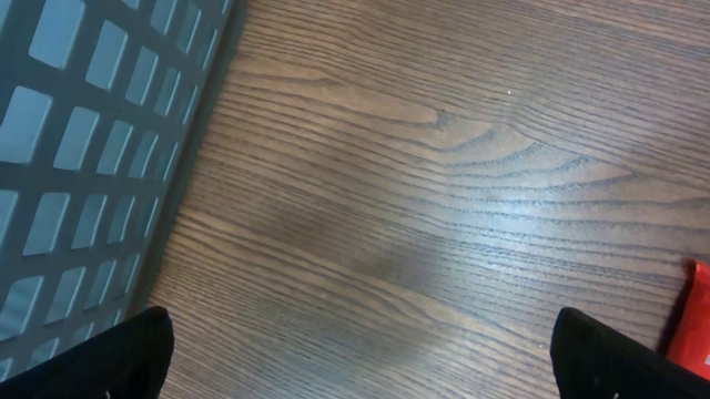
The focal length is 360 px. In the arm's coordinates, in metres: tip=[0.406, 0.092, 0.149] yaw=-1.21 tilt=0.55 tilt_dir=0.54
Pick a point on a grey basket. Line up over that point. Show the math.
Grey basket: at (109, 65)
Where the gripper would land: (379, 267)
Gap right in the image ≈ -0.103 m
Gap up in the image ≈ 0.091 m
Image right, in the arm's axes = (cos(yaw), sin(yaw)) = (cos(-1.21), sin(-1.21)) = (0.353, -0.936)
Image up, in the arm's axes = (-sin(yaw), cos(yaw)) = (0.936, 0.353)
Move = gap right × image right + gap up × image up = -0.103 × (0.353, -0.936) + 0.091 × (0.936, 0.353) = (0.049, 0.129) m
Goal = tip + move = (0.406, 0.092) + (0.049, 0.129) = (0.455, 0.221) m
Length of the move = √(0.049² + 0.129²) = 0.138 m
Lined up to begin with (within 0.02 m)? 0.138 ≥ 0.02, so no
